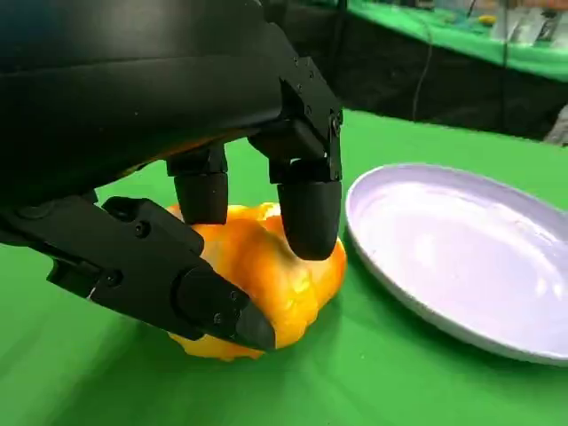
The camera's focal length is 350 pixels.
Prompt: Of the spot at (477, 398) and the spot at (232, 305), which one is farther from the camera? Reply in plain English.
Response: The spot at (477, 398) sits farther back.

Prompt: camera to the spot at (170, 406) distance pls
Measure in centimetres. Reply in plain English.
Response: I'd say 14.5 cm.

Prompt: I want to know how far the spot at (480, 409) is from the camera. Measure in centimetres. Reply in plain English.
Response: Its depth is about 16.2 cm.

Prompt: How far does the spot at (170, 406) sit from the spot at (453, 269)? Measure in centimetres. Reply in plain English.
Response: Just about 19.5 cm.

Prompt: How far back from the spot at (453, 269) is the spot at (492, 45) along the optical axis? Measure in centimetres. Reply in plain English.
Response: About 57.5 cm further away.

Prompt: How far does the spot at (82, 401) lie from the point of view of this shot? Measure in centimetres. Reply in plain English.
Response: That's 14.2 cm.

